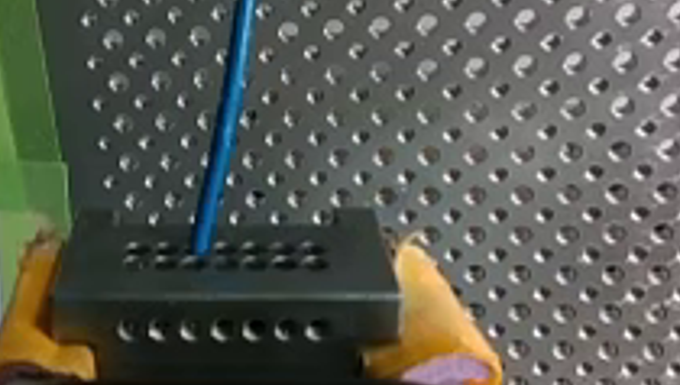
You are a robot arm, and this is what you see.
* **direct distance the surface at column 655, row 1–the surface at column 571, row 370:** 18.0 centimetres
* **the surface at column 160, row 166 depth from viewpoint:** 45.5 centimetres
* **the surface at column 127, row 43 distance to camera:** 43.1 centimetres
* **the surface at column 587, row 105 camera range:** 43.8 centimetres
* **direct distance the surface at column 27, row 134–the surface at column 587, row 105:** 25.4 centimetres
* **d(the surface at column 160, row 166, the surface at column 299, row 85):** 7.8 centimetres
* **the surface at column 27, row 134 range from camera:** 45.0 centimetres
